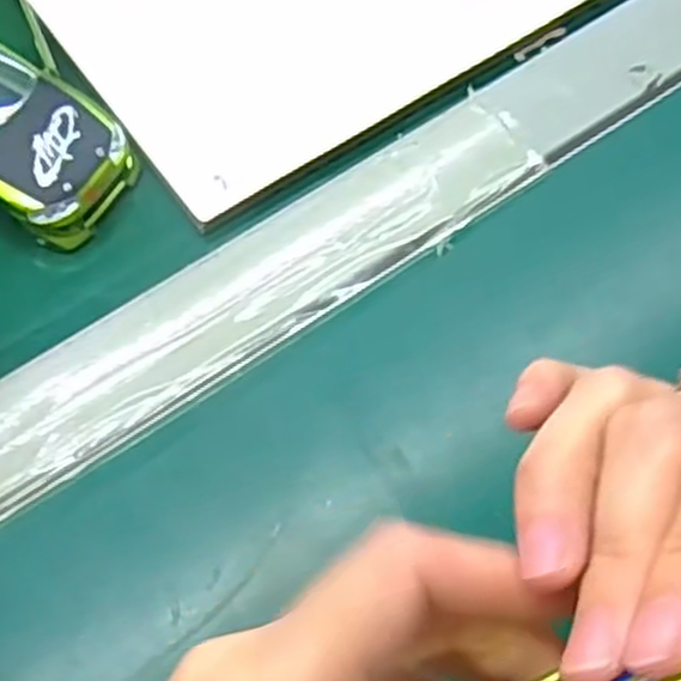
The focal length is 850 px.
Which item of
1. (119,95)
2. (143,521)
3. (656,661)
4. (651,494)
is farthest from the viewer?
(119,95)

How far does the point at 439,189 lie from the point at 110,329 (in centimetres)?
12.9

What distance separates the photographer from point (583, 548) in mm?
139

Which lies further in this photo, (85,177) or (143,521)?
(85,177)

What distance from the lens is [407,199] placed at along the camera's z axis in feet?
1.076

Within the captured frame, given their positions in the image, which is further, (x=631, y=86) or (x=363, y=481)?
(x=631, y=86)

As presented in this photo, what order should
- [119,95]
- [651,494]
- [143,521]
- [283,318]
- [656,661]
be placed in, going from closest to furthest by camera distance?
[656,661] → [651,494] → [143,521] → [283,318] → [119,95]

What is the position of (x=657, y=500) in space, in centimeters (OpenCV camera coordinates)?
(5.2, 2.7, 13.6)

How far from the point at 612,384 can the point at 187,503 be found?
0.159m

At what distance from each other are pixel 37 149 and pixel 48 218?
2.3 centimetres

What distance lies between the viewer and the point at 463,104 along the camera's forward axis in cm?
35.5

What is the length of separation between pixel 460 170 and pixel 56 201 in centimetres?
14.5

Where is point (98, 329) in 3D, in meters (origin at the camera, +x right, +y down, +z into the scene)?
(-0.083, -0.001, 0.303)

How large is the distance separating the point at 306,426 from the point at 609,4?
22.2 centimetres

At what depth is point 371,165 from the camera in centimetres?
34.1

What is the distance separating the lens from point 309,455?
0.936 ft

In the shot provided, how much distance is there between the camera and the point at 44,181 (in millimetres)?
316

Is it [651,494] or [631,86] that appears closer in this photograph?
[651,494]

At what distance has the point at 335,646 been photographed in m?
0.130

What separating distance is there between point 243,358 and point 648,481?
0.177 meters

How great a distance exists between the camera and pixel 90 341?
0.300 meters

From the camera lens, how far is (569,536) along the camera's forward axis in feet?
0.459

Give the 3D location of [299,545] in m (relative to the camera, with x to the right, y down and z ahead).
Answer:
(-0.013, 0.069, 0.277)
